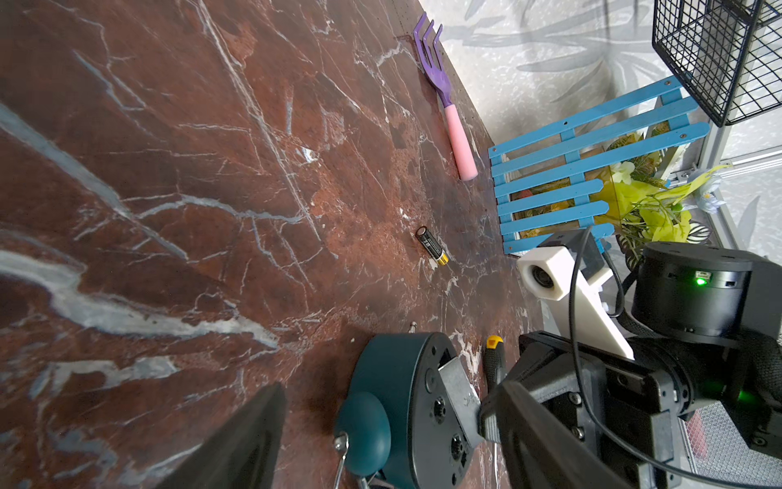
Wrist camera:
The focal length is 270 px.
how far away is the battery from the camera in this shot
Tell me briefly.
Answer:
It's 28.6 cm away.
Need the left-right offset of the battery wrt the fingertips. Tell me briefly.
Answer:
Just about 4.4 cm to the right.
